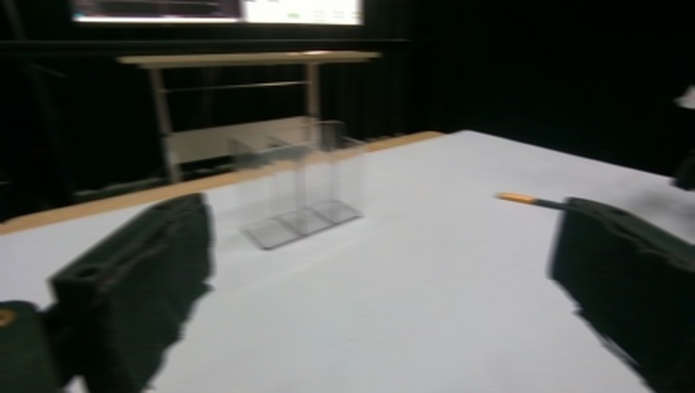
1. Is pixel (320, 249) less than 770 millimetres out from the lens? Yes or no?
Yes.
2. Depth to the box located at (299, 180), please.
Roughly 339 millimetres from the viewpoint.
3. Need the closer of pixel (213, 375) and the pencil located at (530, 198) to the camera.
Pixel (213, 375) is closer.
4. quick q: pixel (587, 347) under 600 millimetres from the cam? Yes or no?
Yes.
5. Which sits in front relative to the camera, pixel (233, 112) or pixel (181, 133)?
Closer: pixel (181, 133)
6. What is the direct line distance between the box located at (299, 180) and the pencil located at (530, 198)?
Approximately 305 millimetres.
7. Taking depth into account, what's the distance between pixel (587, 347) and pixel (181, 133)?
Estimated: 1751 millimetres.
